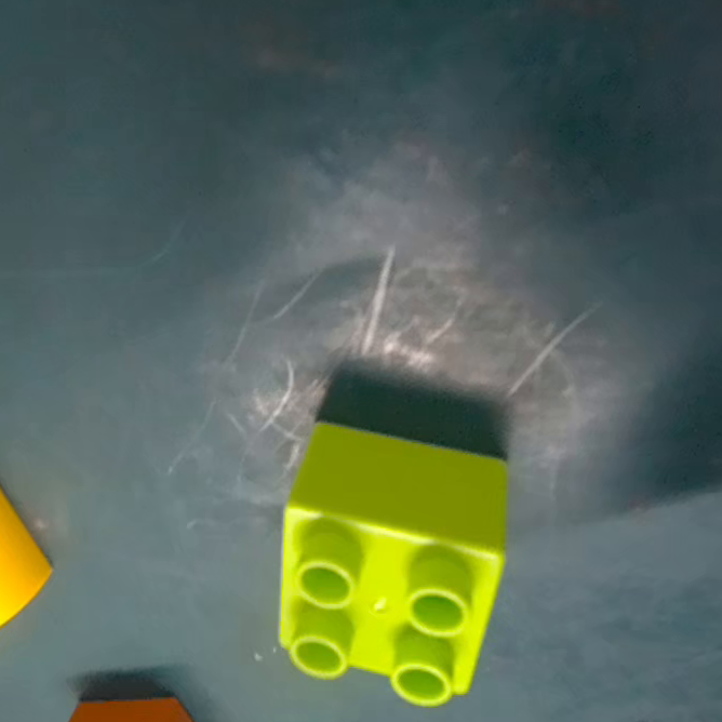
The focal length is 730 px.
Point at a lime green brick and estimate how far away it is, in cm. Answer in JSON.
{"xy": [392, 538], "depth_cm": 10.1}
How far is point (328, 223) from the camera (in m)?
0.099
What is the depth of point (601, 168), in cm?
8.7
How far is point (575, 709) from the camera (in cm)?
13.8
